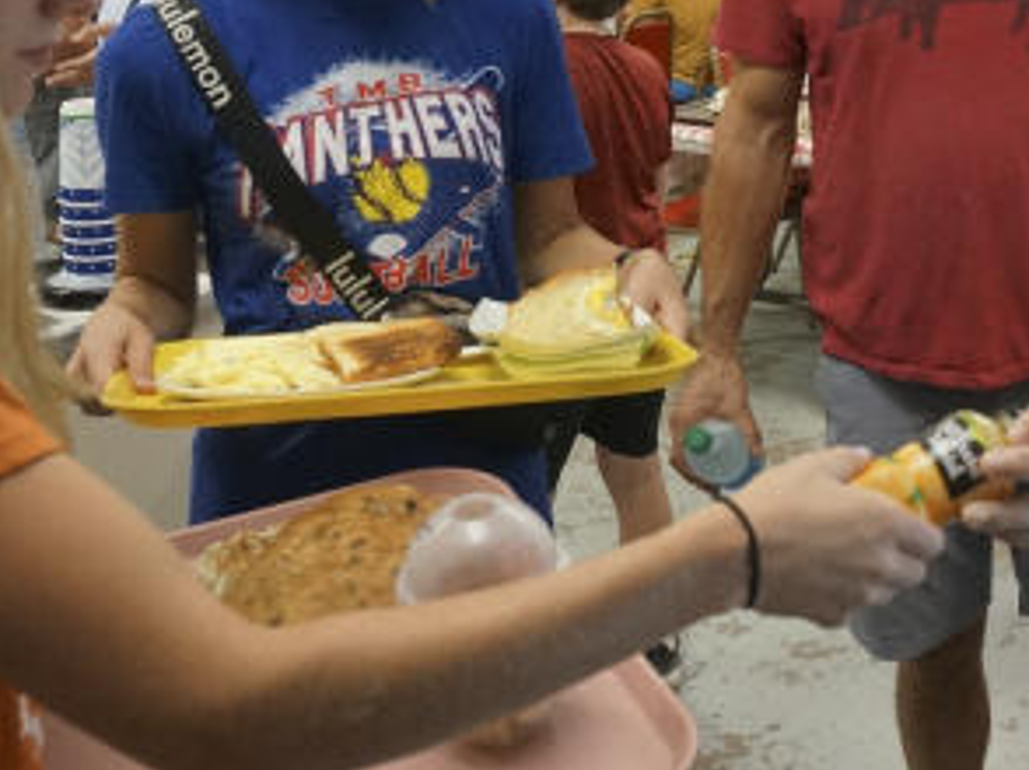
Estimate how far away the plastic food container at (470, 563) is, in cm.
116.0
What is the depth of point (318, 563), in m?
1.294
